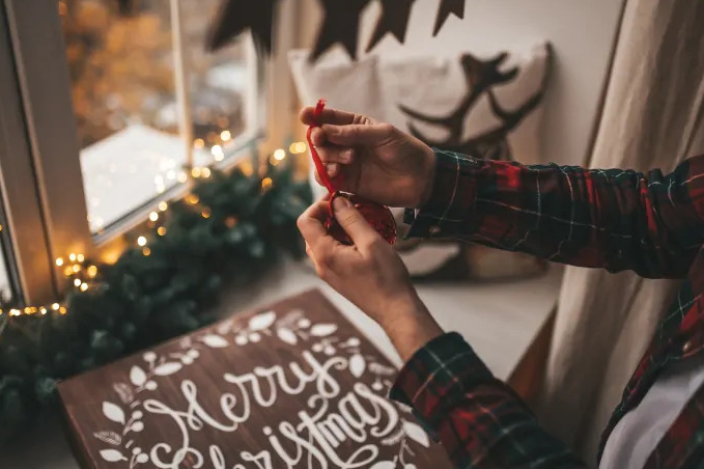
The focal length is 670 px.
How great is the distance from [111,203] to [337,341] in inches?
20.4

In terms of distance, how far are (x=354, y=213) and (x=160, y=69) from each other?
0.86 m

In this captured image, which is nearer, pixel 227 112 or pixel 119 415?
pixel 119 415

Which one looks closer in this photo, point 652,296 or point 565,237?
point 565,237

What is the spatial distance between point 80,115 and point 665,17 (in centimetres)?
100

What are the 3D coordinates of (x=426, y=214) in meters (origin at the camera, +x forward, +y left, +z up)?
(0.79, -0.09, 0.02)

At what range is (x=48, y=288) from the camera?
3.73 feet

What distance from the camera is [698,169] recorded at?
75 cm

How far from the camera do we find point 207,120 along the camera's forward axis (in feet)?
4.84

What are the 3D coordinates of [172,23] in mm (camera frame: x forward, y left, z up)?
(1216, 327, 385)

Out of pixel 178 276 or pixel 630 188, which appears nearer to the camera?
pixel 630 188

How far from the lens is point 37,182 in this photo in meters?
1.03

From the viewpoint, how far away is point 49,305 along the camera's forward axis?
112 centimetres

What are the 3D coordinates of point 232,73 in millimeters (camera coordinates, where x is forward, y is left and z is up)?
(1484, 265, 358)

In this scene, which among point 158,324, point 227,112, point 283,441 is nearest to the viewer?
point 283,441

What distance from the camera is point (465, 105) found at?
116cm

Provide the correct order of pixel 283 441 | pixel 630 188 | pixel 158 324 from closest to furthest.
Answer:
pixel 630 188
pixel 283 441
pixel 158 324

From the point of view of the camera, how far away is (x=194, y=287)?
4.07ft

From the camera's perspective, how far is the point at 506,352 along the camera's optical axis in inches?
47.3

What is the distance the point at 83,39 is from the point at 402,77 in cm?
56

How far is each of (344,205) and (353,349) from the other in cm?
47

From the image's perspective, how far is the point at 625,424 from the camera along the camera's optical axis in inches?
29.4

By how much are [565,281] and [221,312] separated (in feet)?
2.03
